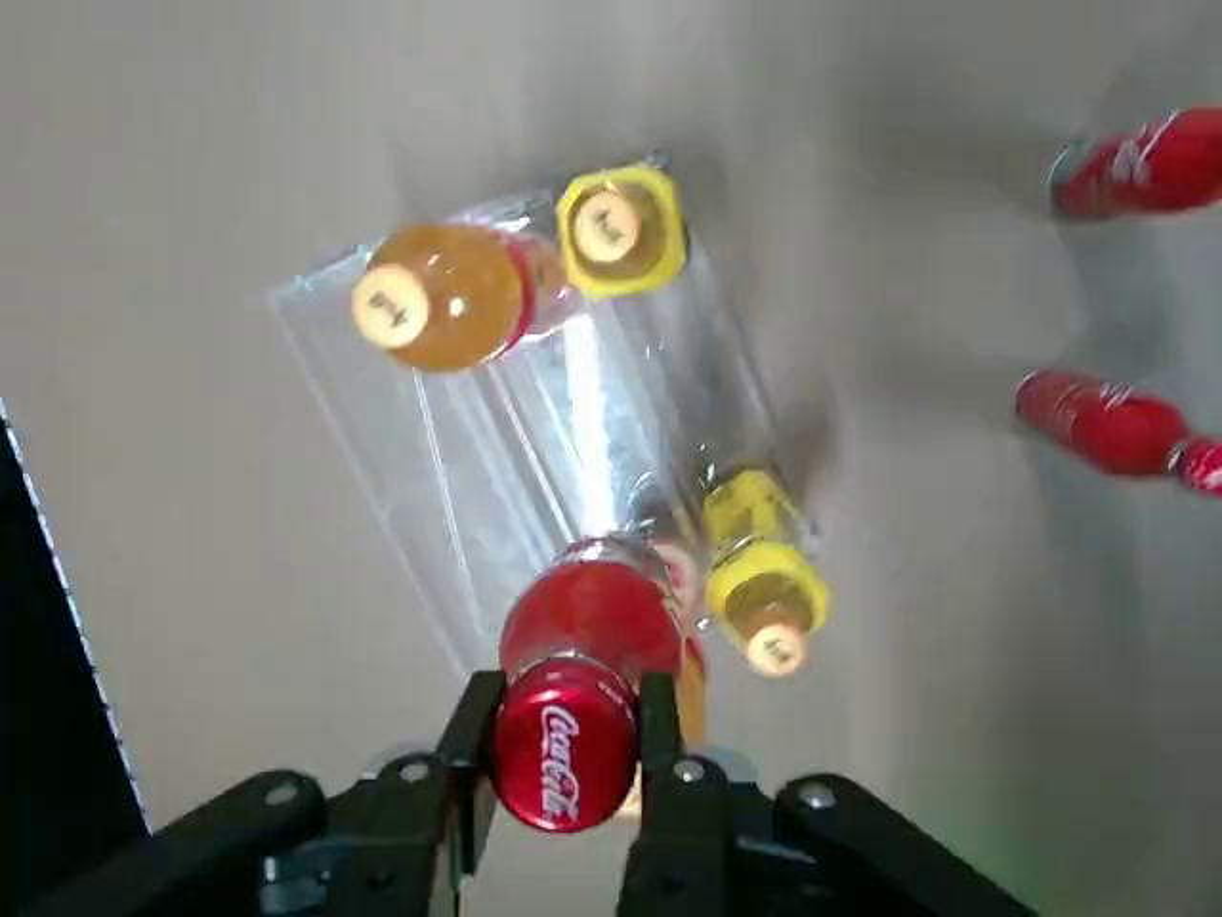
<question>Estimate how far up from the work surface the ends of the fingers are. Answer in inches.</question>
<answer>16.8</answer>
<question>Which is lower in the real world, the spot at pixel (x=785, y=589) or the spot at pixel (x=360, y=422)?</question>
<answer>spot at pixel (x=360, y=422)</answer>
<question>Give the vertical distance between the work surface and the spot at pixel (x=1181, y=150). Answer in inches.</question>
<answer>4.9</answer>
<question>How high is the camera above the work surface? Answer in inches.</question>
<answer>22.1</answer>
